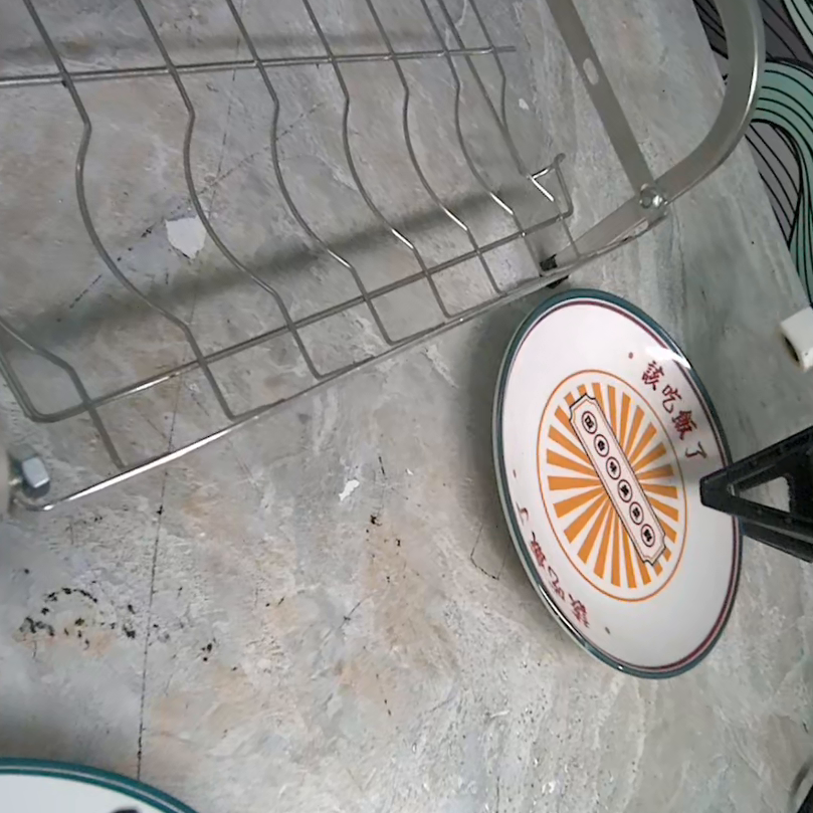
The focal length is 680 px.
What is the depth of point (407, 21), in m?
0.371
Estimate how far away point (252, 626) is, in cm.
24.3
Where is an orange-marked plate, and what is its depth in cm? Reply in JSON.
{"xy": [607, 424], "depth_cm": 39.5}
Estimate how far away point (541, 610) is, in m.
0.332
